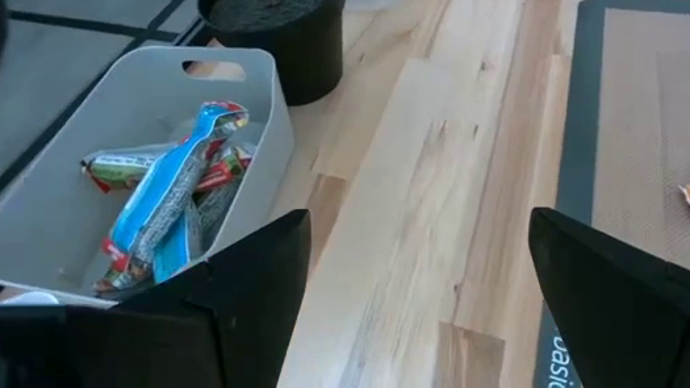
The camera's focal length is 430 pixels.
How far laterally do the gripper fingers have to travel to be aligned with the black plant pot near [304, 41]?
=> 7.4 cm left
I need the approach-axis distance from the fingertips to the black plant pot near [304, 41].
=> 25.2 cm
